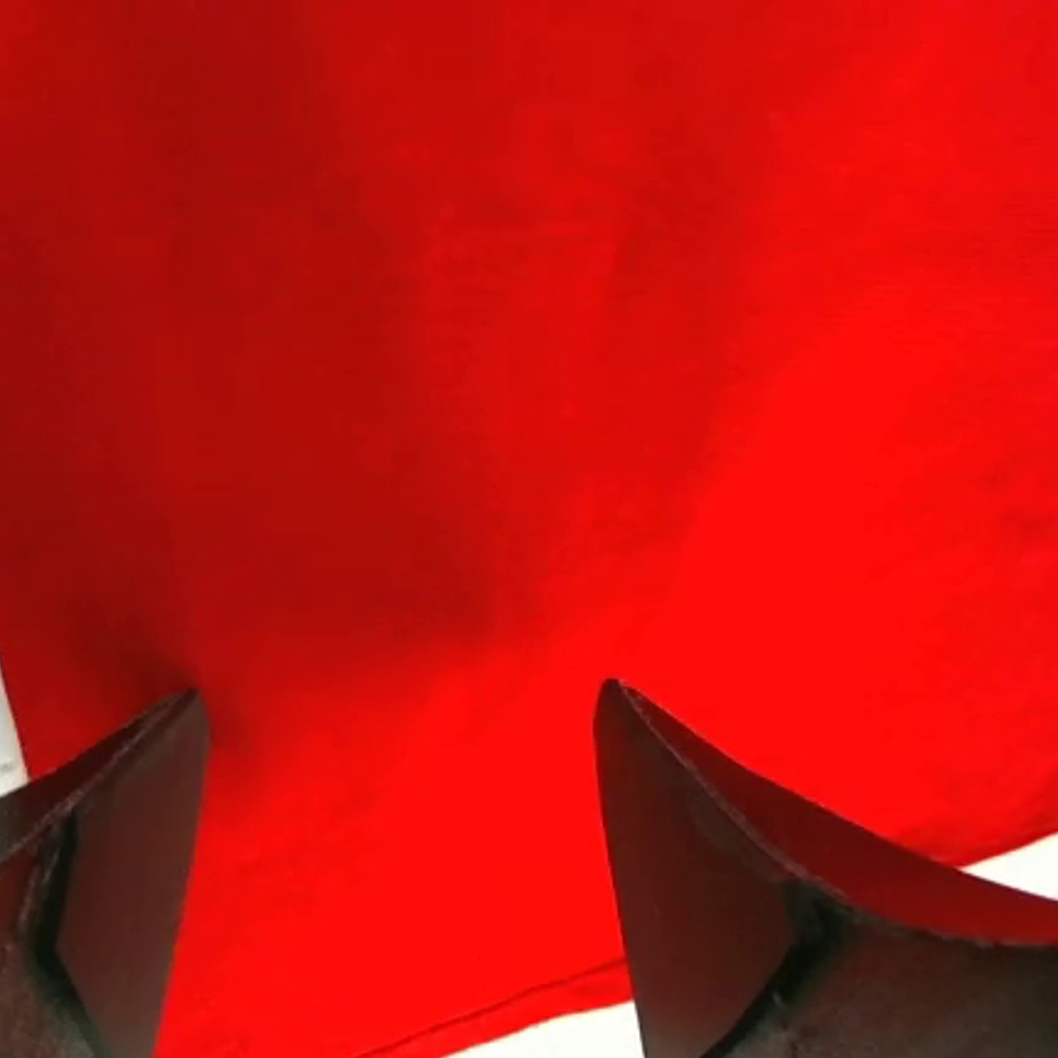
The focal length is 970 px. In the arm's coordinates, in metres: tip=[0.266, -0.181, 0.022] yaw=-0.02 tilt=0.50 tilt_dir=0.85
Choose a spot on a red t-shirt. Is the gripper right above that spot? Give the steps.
Red t-shirt: at (421, 367)
Where the gripper would land: (368, 671)
Gap right in the picture ≈ 0.008 m
Gap up in the picture ≈ 0.051 m
Picture right, in the arm's axes = (cos(yaw), sin(yaw)) = (cos(-0.02), sin(-0.02)) = (1.000, -0.020)
Picture up, in the arm's axes = (-sin(yaw), cos(yaw)) = (0.020, 1.000)
Move = gap right × picture right + gap up × picture up = 0.008 × (1.000, -0.020) + 0.051 × (0.020, 1.000) = (0.009, 0.051) m
Target = tip + move = (0.266, -0.181) + (0.009, 0.051) = (0.275, -0.130) m
Distance to move = √(0.009² + 0.051²) = 0.052 m
Lined up (within 0.02 m)? 0.052 ≥ 0.02, so no
